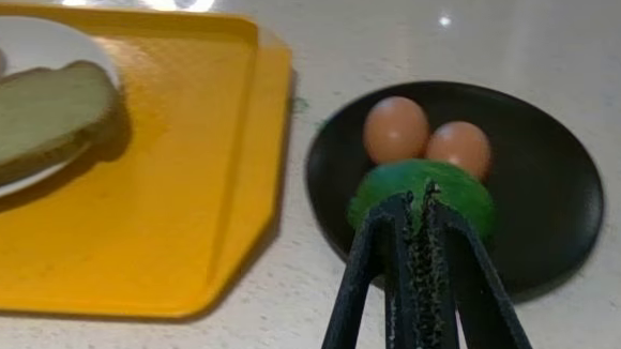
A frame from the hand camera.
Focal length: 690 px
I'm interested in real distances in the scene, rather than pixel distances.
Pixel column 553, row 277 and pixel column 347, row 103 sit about 0.216 m from each other.
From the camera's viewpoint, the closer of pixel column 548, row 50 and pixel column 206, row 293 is pixel column 206, row 293.
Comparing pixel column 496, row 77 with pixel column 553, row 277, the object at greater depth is pixel column 496, row 77.
